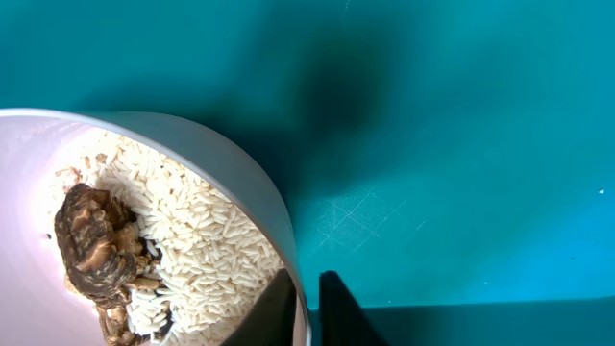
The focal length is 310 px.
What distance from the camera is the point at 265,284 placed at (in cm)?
12.8

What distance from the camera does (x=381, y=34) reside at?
94mm

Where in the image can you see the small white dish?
(192, 144)

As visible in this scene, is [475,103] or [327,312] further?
[475,103]

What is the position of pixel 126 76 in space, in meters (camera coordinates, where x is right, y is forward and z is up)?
(-0.063, 0.107, 0.034)

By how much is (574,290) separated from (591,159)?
5.8 cm

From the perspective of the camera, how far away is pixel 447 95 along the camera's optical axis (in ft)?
0.33

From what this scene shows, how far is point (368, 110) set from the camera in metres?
0.10

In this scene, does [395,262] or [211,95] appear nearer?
[211,95]

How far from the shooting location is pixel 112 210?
10.4 cm

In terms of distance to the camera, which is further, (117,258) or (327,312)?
(117,258)

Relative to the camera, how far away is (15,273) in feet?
0.38

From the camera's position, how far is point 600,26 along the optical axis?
0.289ft

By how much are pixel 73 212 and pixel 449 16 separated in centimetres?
12.7

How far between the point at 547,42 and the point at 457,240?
2.83 inches

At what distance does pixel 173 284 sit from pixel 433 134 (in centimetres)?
11.0

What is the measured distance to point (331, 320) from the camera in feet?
0.21

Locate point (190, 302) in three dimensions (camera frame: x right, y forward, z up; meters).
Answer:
(-0.046, 0.123, -0.051)
